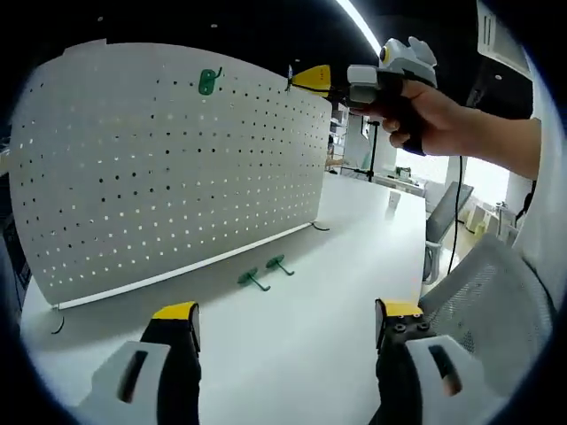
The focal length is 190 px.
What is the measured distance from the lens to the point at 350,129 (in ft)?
15.390

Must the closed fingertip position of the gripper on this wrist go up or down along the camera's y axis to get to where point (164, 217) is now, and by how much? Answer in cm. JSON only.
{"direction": "up", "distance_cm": 4.9}

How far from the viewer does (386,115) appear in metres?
0.180

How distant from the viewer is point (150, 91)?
156 millimetres

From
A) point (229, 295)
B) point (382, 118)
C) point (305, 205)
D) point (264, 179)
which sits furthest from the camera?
point (305, 205)

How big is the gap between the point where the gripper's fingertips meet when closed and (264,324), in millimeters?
137

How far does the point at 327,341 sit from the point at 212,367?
0.480 feet

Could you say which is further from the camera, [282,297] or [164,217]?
[282,297]

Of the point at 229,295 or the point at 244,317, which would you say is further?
the point at 229,295

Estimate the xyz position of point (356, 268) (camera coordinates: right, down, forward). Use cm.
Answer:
(15.0, 11.1, 36.8)

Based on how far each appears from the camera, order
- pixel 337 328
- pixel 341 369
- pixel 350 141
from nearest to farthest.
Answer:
pixel 341 369
pixel 337 328
pixel 350 141

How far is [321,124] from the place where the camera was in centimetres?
45.4

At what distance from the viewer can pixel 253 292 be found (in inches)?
10.93

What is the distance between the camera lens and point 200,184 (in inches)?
10.70

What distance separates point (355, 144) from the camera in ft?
15.486

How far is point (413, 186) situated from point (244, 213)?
353.5cm

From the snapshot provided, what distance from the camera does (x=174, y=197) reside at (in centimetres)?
24.5

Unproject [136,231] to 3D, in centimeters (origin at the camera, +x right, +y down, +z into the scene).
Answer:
(-21.7, 2.2, 20.9)

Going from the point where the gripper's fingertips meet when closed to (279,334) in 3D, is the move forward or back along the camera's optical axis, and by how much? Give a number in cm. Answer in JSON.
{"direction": "forward", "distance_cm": 8.4}

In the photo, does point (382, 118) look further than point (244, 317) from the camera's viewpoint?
No

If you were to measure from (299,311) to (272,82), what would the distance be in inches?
15.95

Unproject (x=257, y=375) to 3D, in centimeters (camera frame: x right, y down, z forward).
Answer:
(-3.1, 17.3, 14.7)

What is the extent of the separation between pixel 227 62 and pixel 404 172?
4.071 metres

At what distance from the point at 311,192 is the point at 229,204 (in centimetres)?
26.4

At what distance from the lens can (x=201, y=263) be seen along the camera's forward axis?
31.5 cm

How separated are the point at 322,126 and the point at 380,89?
33.3 centimetres

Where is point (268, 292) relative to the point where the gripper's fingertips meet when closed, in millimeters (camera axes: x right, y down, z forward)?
(-25, 71, 158)
